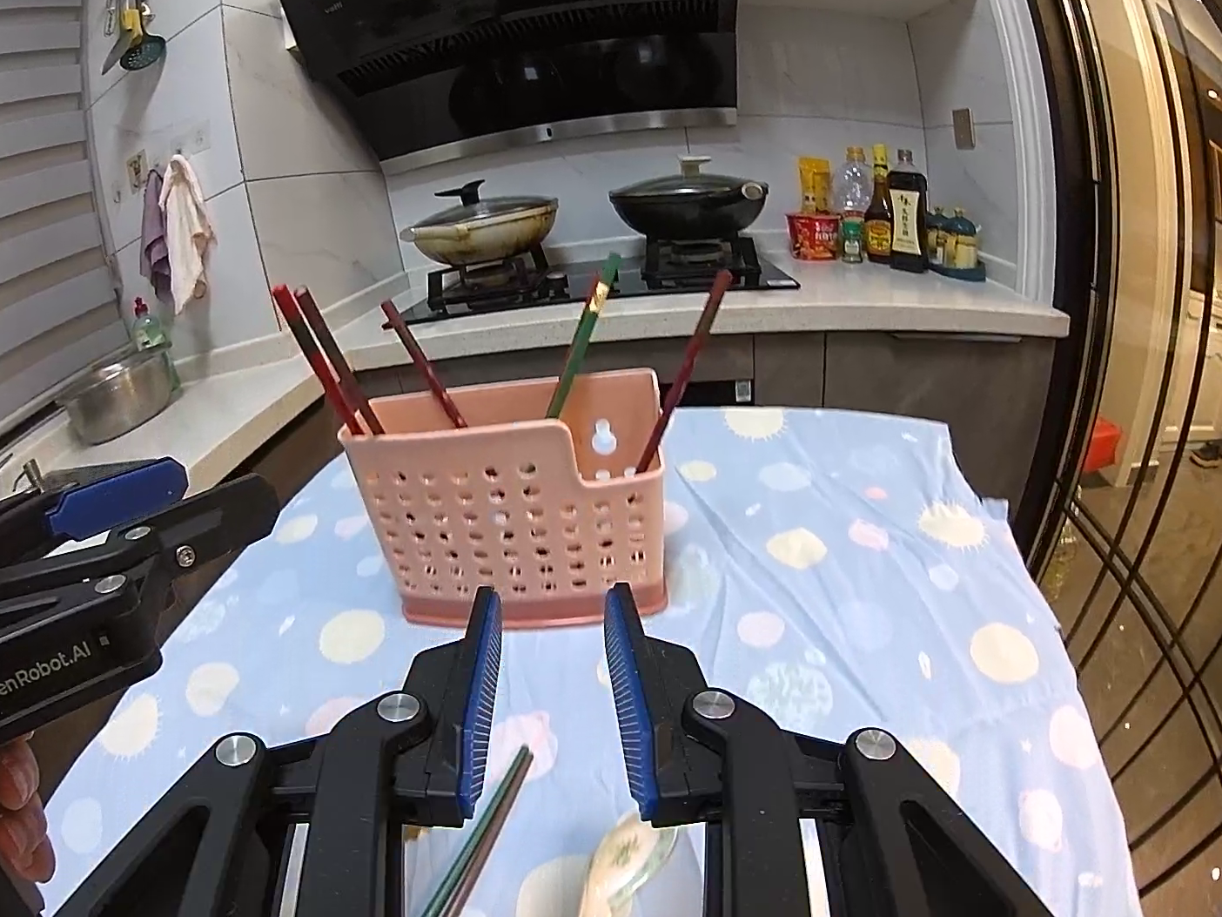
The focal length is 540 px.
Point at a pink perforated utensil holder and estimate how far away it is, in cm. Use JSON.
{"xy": [525, 504], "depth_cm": 29.9}
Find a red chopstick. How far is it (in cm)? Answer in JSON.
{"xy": [722, 277], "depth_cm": 29.0}
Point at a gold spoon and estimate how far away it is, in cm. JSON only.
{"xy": [631, 851], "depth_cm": 19.6}
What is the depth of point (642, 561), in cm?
32.2
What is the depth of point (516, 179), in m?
1.206
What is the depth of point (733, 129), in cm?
105.7
